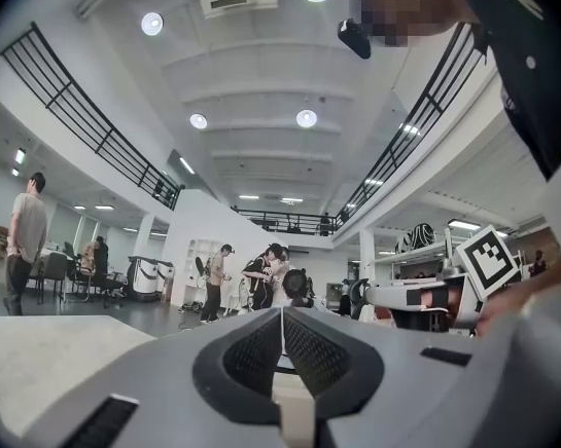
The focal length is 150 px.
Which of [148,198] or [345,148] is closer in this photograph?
[148,198]

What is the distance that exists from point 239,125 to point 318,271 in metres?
5.809

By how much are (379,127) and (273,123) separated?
3333 millimetres

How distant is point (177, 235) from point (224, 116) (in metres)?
4.099

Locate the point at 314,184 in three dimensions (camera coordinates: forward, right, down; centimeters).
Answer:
(707.0, 158.9, -185.8)

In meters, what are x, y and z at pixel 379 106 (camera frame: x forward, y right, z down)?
(2.858, 2.383, -2.845)

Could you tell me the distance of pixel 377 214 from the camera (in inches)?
108.84

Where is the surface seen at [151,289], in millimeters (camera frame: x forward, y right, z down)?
(2818, -2989, 1518)

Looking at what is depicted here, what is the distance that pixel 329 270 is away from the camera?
5.399 meters

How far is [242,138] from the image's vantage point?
5.187m

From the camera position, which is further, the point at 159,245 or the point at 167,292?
the point at 159,245

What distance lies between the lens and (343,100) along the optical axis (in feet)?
11.697

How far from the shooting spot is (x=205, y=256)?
148.22 inches

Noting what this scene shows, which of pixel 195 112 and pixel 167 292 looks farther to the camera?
pixel 195 112

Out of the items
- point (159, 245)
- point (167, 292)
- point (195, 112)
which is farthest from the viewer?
point (159, 245)

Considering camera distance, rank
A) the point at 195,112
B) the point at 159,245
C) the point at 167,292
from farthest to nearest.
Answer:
the point at 159,245 → the point at 195,112 → the point at 167,292

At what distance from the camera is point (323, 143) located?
198.16 inches

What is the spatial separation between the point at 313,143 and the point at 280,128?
126.4 cm

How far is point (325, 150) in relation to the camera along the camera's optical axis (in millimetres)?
5310

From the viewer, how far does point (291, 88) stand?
3462mm

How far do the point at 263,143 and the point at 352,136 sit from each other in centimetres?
309.1

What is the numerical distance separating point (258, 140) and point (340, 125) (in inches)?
111.73

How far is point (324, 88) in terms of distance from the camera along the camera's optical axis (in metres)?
3.349
